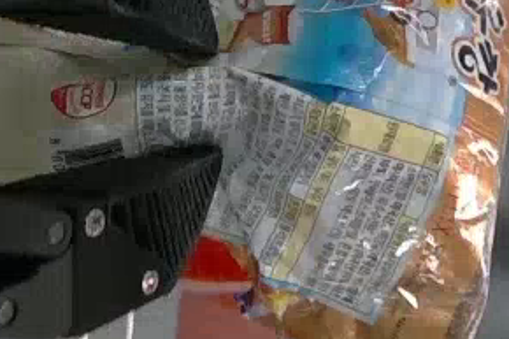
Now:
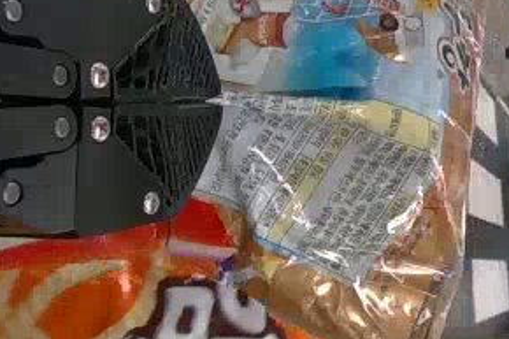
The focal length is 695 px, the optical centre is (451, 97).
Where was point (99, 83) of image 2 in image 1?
moved
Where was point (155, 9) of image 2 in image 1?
moved
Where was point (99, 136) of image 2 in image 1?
moved
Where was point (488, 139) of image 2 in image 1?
out of view
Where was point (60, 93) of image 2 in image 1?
on the gripper
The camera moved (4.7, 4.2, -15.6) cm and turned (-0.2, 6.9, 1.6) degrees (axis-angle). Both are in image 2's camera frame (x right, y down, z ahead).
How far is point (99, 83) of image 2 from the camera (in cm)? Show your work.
Same point in image 1: it moved, so can't triangulate
Depth ~ 12.9 cm
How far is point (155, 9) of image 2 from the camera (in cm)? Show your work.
Same point in image 1: it moved, so can't triangulate
Depth ~ 14.3 cm
